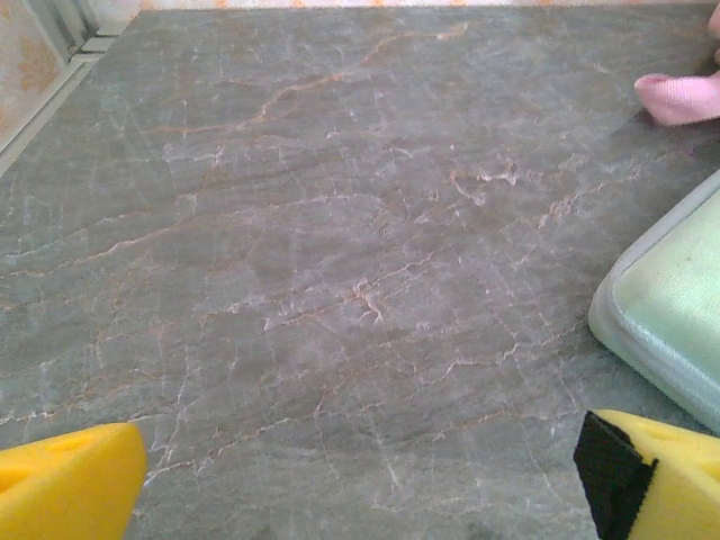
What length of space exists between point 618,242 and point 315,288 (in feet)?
0.474

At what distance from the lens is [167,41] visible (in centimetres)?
36.1

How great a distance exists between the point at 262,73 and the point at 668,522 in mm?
331

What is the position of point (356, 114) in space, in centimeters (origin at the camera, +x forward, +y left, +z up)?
(28.2, -0.1, 10.0)

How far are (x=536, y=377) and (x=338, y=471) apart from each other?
83 millimetres

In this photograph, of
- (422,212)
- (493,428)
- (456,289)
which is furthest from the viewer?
(422,212)

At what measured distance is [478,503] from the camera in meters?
0.145

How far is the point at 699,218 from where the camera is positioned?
163mm

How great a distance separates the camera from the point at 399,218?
8.83 inches

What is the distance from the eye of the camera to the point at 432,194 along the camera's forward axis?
0.234 metres

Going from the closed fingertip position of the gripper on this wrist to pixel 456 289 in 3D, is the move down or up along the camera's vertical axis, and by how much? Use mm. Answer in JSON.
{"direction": "up", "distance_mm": 26}

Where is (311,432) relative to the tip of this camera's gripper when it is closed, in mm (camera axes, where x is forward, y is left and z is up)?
(69, 17, -25)

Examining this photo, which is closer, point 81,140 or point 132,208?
point 132,208

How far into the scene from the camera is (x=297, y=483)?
0.501ft

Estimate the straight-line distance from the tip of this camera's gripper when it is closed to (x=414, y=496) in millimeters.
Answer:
71

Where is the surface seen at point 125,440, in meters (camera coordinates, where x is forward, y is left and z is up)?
(0.088, 0.046, -0.034)

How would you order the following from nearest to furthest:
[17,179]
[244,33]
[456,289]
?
[456,289] < [17,179] < [244,33]

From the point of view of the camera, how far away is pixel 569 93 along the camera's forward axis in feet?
0.932

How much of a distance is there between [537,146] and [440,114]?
0.063m

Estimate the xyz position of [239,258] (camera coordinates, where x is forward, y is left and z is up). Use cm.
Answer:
(21.5, 5.6, 0.6)

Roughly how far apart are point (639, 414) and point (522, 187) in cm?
12.3

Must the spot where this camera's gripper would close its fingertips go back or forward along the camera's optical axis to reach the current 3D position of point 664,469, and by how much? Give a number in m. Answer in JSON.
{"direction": "back", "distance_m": 0.025}

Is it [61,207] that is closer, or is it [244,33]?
[61,207]

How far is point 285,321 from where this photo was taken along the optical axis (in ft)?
0.629

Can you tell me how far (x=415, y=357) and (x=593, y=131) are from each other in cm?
18.5

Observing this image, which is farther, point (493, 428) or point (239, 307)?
point (239, 307)

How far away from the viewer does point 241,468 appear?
15.7cm
